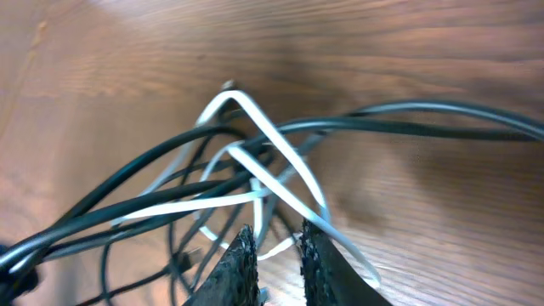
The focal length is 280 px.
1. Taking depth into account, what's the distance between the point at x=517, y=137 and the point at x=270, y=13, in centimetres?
About 24.0 cm.
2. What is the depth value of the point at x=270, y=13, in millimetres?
Depth: 293 mm.
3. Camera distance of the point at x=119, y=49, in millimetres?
The point at x=119, y=49 sits about 463 mm away.
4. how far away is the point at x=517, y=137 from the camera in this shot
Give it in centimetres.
Its depth is about 15.9 cm.
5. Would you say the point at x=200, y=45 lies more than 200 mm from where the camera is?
Yes
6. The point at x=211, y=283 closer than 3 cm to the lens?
No
